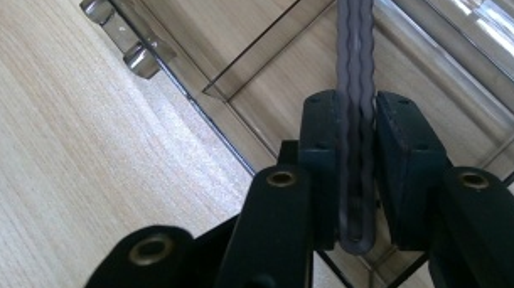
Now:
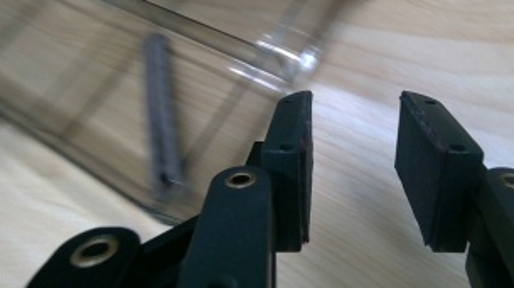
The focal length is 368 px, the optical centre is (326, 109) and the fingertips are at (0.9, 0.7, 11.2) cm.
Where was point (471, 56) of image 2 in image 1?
out of view
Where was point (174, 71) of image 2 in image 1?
[375, 51]
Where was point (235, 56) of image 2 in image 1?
[449, 52]
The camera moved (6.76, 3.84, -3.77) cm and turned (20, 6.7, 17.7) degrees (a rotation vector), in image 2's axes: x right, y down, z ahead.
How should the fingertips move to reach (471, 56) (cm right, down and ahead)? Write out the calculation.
Match in image 1: out of view, so can't triangulate
Depth ≈ 14.8 cm
Right of the camera = (x - centre x) * depth / focal length = (471 - 326) * 14.8 / 368 = 5.8 cm
Down from the camera = (y - centre y) * depth / focal length = (56 - 109) * 14.8 / 368 = -2.1 cm
Offset = (right, down, depth) - fingertips = (5.8, -2.1, 14.8) - (0.9, 0.7, 11.2) = (4.9, -2.8, 3.6) cm
Between the fingers? no
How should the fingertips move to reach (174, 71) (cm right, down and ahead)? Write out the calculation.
Match in image 1: (375, 51)
Lens distortion: small
Corrected for the turn = (375, 51) rotated by (-20, -6.7, -17.7) degrees = (332, 173)
Shift in x = 332 - 174 = 158 px
Pixels from centre = 332 - 326 = 6 px
Depth = (focal length * move right - pixels from centre * move ahead) / shift = (368 * 6.76 - 6 * (-3.77)) / 158 = (2487.68 - (-22.62)) / 158 = 2510.3 / 158 = 15.9 cm
Right of the camera = (x - centre x) * depth / focal length = (174 - 326) * 15.9 / 368 = -6.6 cm
Down from the camera = (y - centre y) * depth / focal length = (71 - 109) * 15.9 / 368 = -1.6 cm
Offset = (right, down, depth) - fingertips = (-6.6, -1.6, 15.9) - (0.9, 0.7, 11.2) = (-7.5, -2.3, 4.7) cm
Between the fingers? no
